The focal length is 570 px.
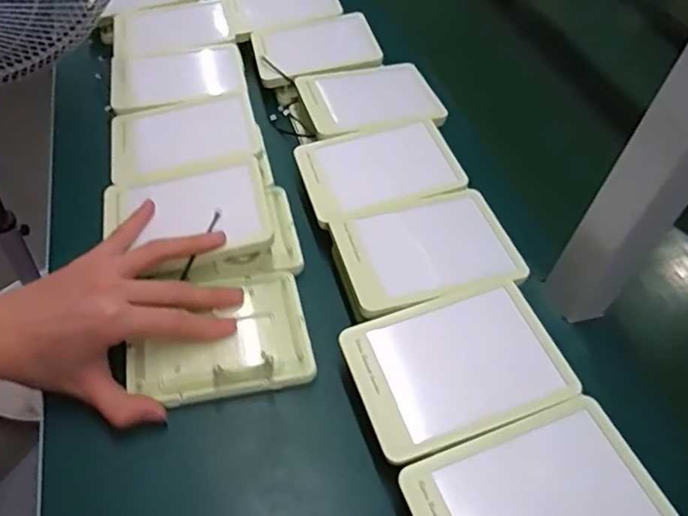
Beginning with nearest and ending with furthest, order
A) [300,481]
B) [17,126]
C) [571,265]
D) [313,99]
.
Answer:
[300,481] < [571,265] < [313,99] < [17,126]

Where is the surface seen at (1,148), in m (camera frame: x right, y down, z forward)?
(-0.477, -0.153, 0.758)

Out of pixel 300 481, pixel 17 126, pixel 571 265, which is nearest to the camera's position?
pixel 300 481

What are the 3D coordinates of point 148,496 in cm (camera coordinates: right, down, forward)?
(-12.9, 15.7, 36.5)

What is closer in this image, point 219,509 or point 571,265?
point 219,509

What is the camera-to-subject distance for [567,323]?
18.72 inches

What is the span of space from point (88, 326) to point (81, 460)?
3.63 inches

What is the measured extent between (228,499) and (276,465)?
0.038m

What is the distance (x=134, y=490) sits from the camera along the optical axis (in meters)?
0.366

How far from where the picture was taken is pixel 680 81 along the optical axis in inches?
13.23

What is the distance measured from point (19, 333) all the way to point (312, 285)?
8.81 inches

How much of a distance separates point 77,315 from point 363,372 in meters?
0.193

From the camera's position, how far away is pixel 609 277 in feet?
1.450

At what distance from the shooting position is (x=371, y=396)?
0.381 meters

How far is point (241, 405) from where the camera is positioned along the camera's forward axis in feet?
1.332

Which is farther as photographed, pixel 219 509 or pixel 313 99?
pixel 313 99

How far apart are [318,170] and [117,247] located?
0.629 feet

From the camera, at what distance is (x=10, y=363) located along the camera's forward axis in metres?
0.358

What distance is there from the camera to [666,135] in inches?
13.83

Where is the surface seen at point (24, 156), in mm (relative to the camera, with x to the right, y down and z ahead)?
(-463, -147, 790)

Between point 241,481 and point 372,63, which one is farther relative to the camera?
point 372,63

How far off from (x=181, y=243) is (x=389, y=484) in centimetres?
22.3

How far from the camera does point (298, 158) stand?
1.736 ft
